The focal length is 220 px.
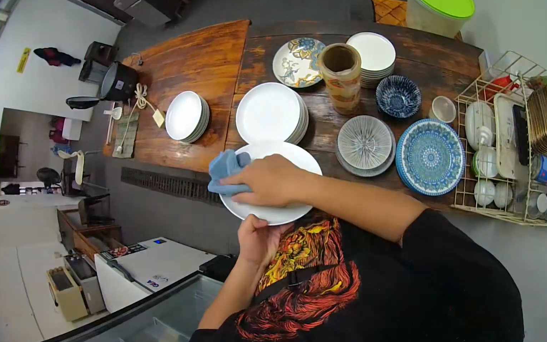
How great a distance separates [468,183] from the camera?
571mm

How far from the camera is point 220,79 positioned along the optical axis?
3.022 ft

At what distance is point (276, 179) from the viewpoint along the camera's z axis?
367mm

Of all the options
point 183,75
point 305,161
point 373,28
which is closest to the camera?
point 305,161

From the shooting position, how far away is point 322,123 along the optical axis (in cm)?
77.9

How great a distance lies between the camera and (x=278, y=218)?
39.4 cm

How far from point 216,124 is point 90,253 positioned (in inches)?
80.48

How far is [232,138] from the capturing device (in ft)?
2.922

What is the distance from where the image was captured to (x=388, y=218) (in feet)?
1.041

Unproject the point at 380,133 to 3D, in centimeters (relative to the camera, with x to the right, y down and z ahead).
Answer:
(34.5, -12.4, 64.5)

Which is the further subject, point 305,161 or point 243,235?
point 305,161

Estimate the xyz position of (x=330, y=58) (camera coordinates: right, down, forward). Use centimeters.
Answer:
(12.6, -25.9, 44.6)

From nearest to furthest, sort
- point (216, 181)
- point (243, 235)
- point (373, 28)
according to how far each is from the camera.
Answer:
point (243, 235), point (216, 181), point (373, 28)

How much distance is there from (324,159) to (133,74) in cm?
130.1

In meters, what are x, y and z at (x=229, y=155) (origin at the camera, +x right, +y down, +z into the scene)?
(-0.091, -0.031, 0.450)

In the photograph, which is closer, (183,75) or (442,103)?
(442,103)

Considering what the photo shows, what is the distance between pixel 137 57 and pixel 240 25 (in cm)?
87.9

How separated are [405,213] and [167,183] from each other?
204.4cm

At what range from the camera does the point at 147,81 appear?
1.120m

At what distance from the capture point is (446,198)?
0.568m

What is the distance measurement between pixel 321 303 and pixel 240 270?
0.204 metres

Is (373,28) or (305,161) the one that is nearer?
(305,161)

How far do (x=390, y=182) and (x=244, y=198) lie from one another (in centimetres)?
53.2
